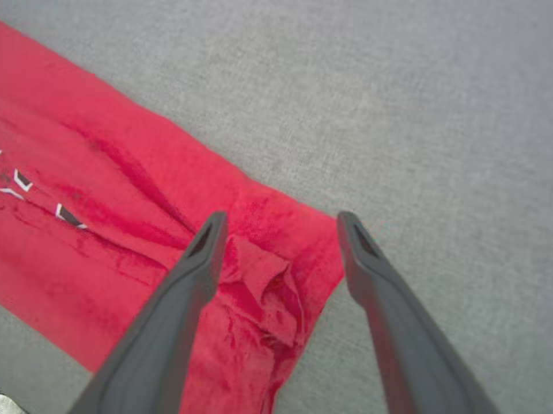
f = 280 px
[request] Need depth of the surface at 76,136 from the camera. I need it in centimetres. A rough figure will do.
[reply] 19
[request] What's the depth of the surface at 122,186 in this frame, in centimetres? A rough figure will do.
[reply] 17
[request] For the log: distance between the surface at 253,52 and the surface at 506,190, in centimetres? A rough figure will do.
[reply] 19
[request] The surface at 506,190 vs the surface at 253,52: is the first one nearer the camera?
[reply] yes
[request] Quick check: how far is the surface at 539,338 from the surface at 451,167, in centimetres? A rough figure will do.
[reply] 10
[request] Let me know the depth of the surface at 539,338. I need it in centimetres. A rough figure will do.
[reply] 14
